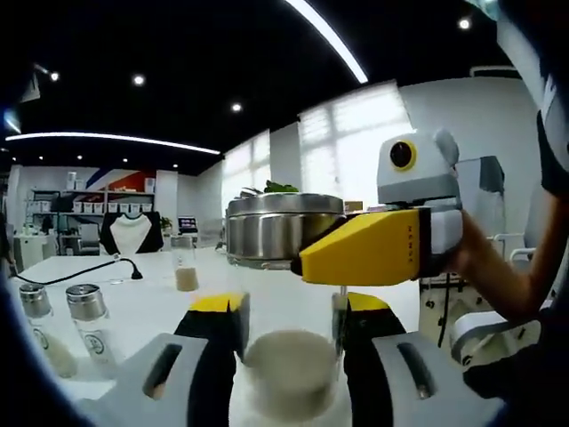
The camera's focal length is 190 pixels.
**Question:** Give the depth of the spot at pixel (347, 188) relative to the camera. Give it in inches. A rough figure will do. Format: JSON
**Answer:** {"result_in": 95}

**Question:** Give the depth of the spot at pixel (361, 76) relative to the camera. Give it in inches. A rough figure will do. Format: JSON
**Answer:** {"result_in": 69}

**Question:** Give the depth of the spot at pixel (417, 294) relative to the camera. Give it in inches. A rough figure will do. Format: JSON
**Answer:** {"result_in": 10}

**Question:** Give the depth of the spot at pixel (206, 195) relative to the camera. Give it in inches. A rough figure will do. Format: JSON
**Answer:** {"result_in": 193}

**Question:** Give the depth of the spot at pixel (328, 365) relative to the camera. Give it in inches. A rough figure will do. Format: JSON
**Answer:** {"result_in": 3}

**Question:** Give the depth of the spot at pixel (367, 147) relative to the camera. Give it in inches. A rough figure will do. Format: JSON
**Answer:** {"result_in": 87}

